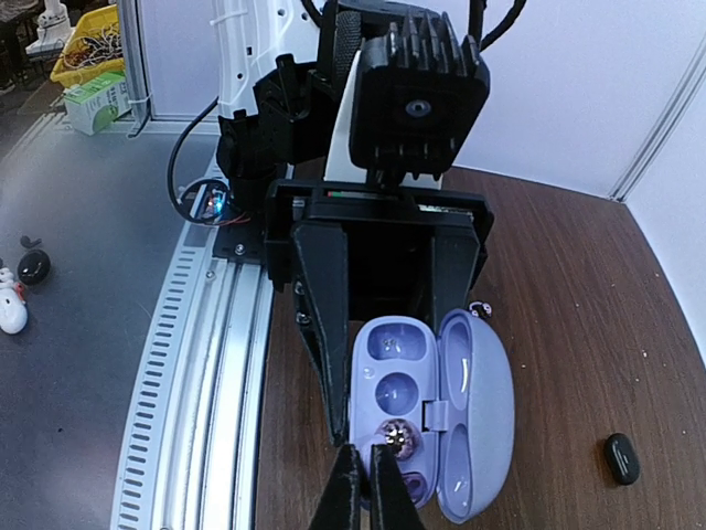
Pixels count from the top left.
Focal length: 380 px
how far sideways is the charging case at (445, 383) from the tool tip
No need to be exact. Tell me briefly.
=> Roughly 25 millimeters right for the charging case.
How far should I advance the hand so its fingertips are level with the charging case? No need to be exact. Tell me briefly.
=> 22 millimeters from the fingertips.
